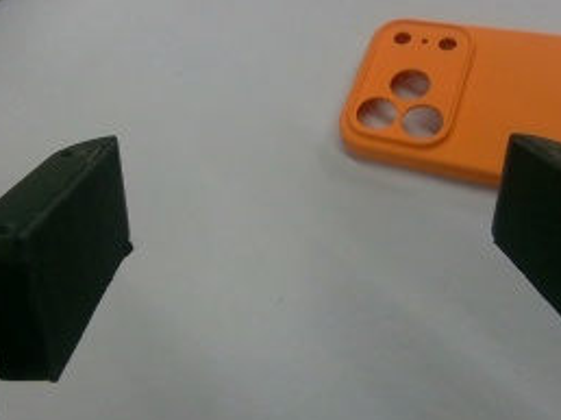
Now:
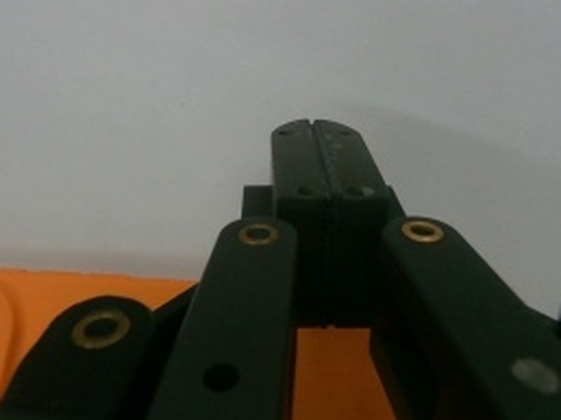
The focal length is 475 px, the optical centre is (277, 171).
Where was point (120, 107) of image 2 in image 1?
out of view
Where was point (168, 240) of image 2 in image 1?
[553, 31]
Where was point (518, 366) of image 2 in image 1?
on the gripper
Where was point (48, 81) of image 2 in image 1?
out of view
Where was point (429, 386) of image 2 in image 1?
on the gripper
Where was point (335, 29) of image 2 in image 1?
out of view
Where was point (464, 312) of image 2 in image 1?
on the gripper
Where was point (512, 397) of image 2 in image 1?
on the gripper
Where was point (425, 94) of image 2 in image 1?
out of view
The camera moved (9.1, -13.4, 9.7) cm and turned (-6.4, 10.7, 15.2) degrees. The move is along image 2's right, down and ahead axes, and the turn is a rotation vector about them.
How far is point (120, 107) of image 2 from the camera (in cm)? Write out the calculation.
In image 1: out of view, so can't triangulate
Estimated depth ≈ 14.6 cm
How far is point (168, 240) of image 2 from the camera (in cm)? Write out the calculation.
In image 1: (553, 31)
Lens distortion: small
Without the rotation = (553, 31) rotated by (6.4, -10.7, -15.2) degrees = (405, -70)
Shift in y = -70 - 240 = -310 px
Pixels from centre = -70 - 171 = -241 px
Depth = (focal length * move down - pixels from centre * move ahead) / shift = (475 * (-13.4) - (-241) * 9.7) / (-310) = (-6365 - (-2337.7)) / (-310) = -4027.3 / (-310) = 13.0 cm
